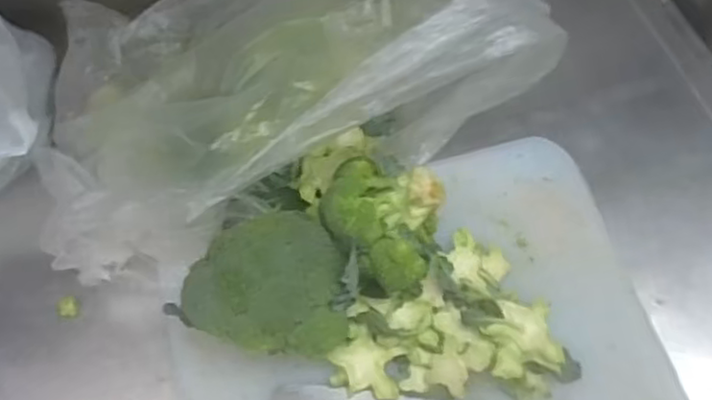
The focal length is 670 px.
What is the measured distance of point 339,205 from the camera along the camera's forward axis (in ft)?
1.688

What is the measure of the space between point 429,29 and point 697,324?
0.361 m

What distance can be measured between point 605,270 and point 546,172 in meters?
0.103

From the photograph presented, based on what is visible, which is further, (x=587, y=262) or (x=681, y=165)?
(x=681, y=165)

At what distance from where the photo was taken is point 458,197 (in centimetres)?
63.5

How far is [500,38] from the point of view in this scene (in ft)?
1.534

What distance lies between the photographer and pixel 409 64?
18.12 inches

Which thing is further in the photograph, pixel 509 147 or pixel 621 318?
pixel 509 147

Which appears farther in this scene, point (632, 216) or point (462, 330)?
point (632, 216)

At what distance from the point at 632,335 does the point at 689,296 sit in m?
0.082

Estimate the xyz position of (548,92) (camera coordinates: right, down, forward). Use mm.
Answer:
(191, -109, 695)

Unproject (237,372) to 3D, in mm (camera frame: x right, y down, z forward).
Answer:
(-100, 144, 549)

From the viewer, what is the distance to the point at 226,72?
538 millimetres

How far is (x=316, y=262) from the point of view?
1.648 ft

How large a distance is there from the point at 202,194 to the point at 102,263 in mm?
146

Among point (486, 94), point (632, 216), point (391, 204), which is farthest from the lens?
point (632, 216)

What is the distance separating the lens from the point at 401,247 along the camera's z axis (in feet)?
1.692

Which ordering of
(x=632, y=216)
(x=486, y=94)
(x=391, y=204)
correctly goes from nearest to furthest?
(x=391, y=204) → (x=486, y=94) → (x=632, y=216)

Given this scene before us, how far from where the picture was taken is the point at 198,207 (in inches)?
18.98

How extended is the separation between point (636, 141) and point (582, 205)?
0.396 feet

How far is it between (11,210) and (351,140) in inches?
13.88

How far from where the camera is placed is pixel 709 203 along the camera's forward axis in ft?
2.181

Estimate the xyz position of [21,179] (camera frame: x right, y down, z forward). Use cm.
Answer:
(-34.4, -2.1, 65.4)
